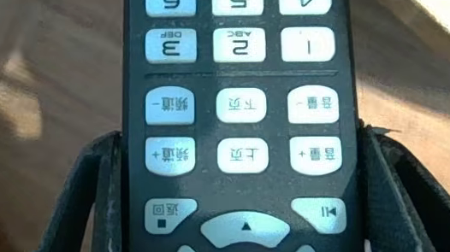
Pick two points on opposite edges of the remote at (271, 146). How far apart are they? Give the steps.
Actual size ≈ 3.7 cm
Opposite edges: (125, 149), (357, 145)
Size in pixels = √((357 − 125)² + (149 − 145)²) = 232 px
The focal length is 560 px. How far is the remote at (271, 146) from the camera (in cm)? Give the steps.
Depth = focal length × actual size / size in pixels = 560 × 3.7 / 232 = 8.9 cm
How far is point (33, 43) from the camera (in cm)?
21.1
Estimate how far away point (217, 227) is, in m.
0.087
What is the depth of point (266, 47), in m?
0.092
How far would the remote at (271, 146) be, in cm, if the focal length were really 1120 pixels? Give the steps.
Depth = focal length × actual size / size in pixels = 1120 × 3.7 / 232 = 17.9 cm
